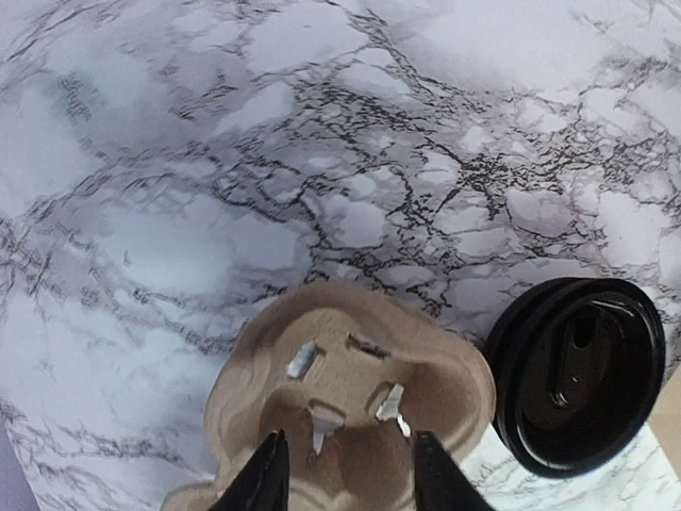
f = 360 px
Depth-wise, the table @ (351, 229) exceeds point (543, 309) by 4 centimetres.
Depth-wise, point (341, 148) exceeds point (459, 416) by 3 centimetres.
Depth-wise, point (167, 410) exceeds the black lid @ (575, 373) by 4 centimetres.
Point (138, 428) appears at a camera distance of 18 centimetres.
